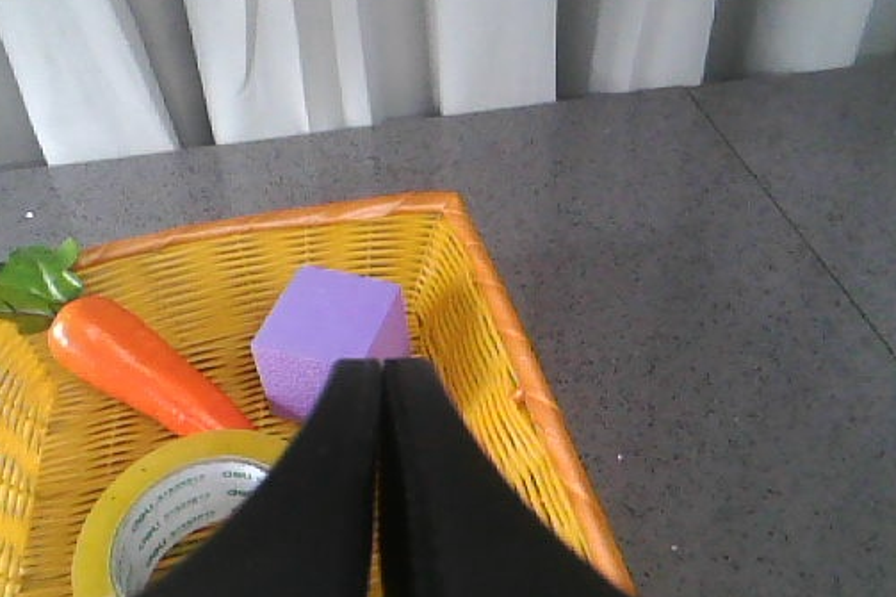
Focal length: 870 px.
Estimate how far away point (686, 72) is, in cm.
71.2
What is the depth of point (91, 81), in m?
0.641
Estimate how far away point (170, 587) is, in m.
0.064
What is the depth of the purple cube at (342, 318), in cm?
44.0
